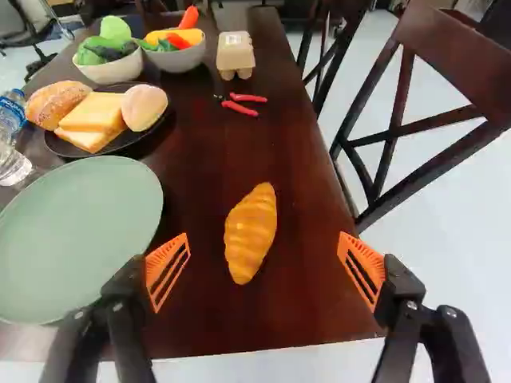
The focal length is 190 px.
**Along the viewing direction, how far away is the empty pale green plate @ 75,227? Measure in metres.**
0.262m

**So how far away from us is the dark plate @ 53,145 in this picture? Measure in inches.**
13.8in

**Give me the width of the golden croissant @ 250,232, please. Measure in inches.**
2.5in

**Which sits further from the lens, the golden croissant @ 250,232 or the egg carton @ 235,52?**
the egg carton

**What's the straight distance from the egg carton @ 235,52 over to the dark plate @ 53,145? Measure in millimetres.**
421mm

